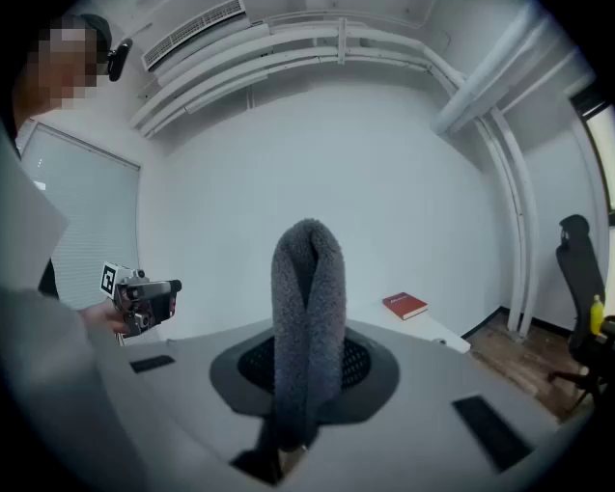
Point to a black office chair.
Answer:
(578, 280)

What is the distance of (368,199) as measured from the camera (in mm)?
923

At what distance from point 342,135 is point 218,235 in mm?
1215

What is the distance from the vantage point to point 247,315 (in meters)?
0.967

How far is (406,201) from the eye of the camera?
0.896 metres

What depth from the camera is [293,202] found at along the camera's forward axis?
0.961 meters

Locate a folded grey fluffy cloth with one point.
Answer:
(309, 287)

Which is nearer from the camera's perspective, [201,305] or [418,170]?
[418,170]

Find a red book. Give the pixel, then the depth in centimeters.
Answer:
[405,304], 72.2 centimeters

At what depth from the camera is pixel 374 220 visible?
91.8 cm

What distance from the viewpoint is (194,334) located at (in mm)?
1030

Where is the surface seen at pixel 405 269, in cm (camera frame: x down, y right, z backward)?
(16.6, 68.5, -89.5)

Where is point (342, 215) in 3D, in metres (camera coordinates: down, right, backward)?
(-0.202, 0.230, -0.937)

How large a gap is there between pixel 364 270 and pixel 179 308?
1638mm

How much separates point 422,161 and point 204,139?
76.93 inches

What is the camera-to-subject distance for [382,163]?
914 mm

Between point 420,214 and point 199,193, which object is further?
point 199,193

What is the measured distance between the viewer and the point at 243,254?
0.977 metres

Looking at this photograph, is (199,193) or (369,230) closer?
(369,230)

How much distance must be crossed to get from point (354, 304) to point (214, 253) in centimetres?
108.3
